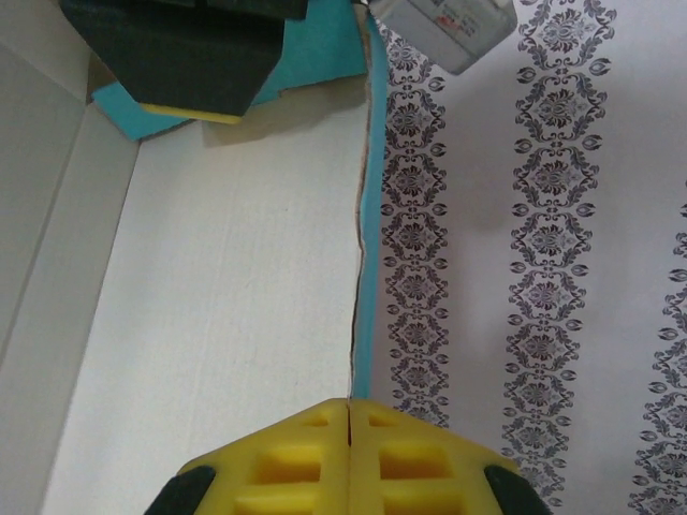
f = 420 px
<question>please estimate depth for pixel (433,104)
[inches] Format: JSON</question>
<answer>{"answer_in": 15.6}</answer>
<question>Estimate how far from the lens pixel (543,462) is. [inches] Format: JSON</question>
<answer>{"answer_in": 19.3}</answer>
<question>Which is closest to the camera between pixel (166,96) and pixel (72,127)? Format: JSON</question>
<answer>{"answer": "pixel (166,96)"}</answer>
